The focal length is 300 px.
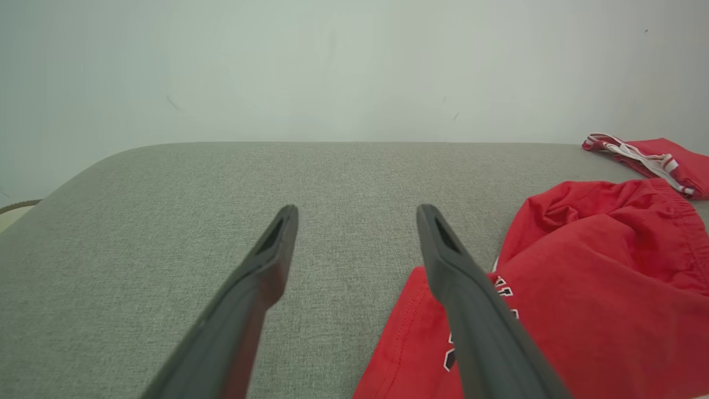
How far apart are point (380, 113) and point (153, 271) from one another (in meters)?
0.467

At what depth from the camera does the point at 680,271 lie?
0.201 m

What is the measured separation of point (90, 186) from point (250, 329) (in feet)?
1.283

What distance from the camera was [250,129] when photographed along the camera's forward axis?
57.2 cm

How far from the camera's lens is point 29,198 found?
1.964ft

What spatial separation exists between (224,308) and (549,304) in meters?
0.171

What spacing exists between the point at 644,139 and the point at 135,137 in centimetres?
110.8

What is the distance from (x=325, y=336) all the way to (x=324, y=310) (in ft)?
0.055

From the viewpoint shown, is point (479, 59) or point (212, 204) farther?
point (479, 59)

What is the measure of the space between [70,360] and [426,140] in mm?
598

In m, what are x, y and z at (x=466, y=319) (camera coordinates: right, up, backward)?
(0.026, -0.028, -0.071)

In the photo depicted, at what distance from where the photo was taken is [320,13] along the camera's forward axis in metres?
0.478

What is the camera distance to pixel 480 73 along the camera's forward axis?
562 mm

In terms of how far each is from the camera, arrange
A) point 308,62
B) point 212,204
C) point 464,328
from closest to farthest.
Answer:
point 464,328 < point 212,204 < point 308,62

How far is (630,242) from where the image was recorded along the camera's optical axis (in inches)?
8.68

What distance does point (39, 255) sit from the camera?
241 millimetres

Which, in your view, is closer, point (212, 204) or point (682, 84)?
point (212, 204)

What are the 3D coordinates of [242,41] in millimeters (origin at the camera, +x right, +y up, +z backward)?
(-190, 269, -489)

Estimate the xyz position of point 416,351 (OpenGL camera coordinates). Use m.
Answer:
(0.036, -0.090, -0.181)

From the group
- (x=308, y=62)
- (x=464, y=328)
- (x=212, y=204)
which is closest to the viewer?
(x=464, y=328)

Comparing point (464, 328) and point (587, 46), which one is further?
point (587, 46)

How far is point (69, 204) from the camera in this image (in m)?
0.304

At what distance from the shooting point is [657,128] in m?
0.662
